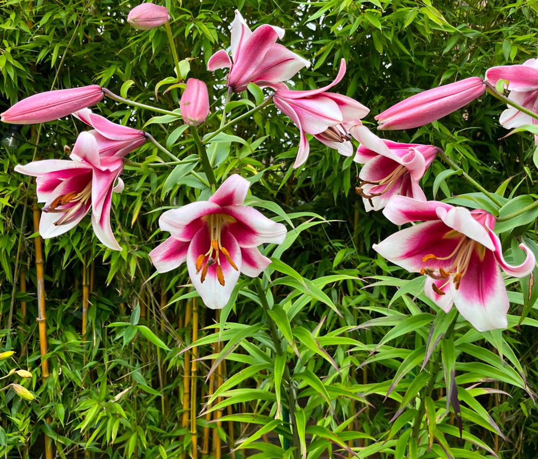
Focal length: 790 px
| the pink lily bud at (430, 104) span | 5.6 inches |
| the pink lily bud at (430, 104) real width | 1.4 inches |
